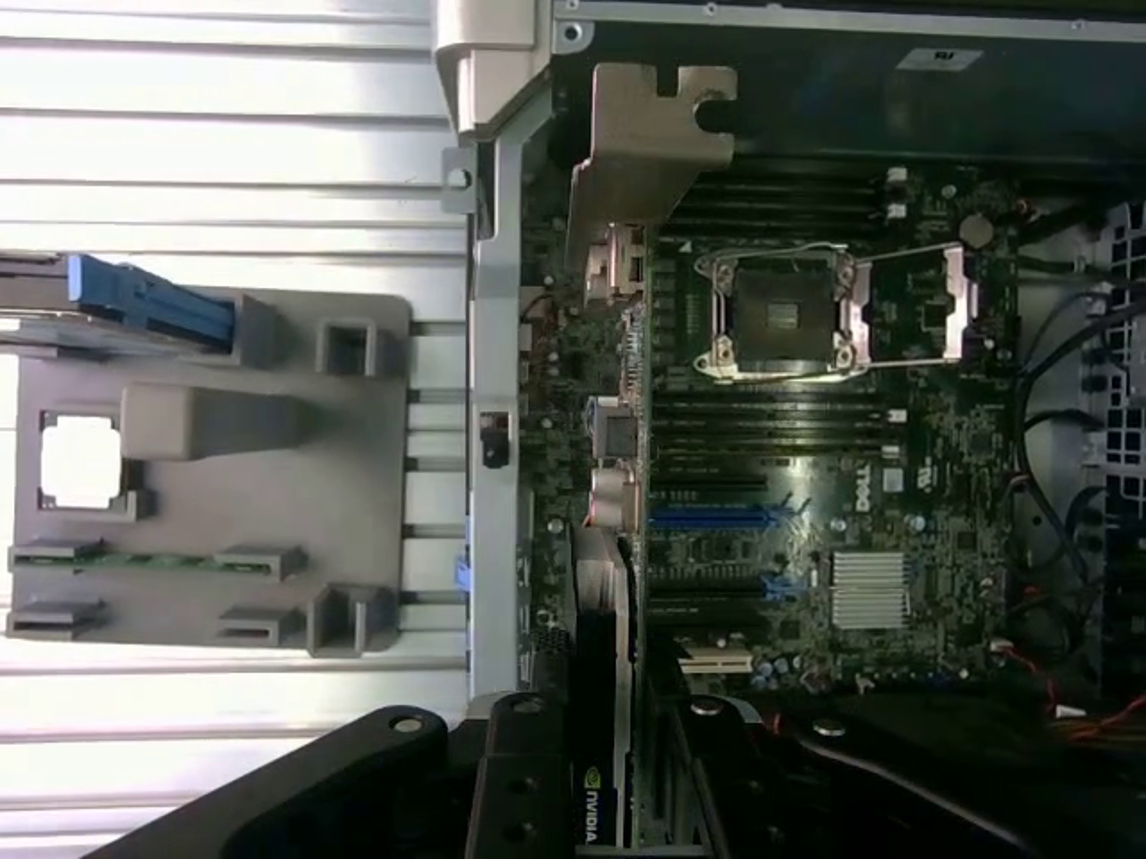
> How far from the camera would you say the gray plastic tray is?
approximately 408 mm
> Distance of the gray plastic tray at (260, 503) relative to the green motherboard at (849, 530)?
approximately 343 mm
